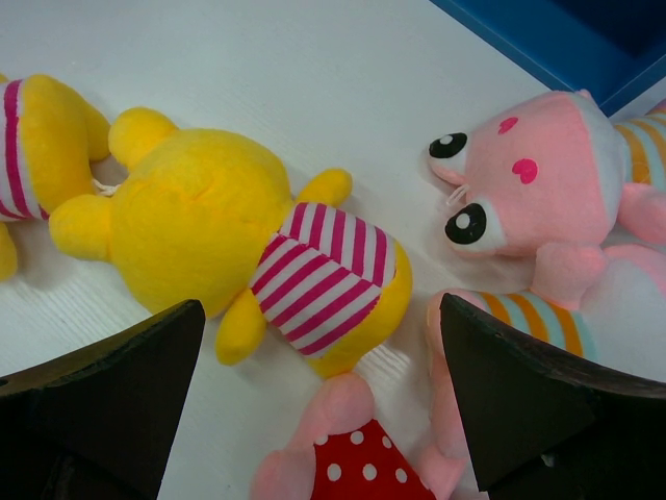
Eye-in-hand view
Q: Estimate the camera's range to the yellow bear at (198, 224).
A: 21.1 centimetres
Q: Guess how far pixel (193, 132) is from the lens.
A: 23.7 centimetres
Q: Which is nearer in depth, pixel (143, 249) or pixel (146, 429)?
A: Pixel (146, 429)
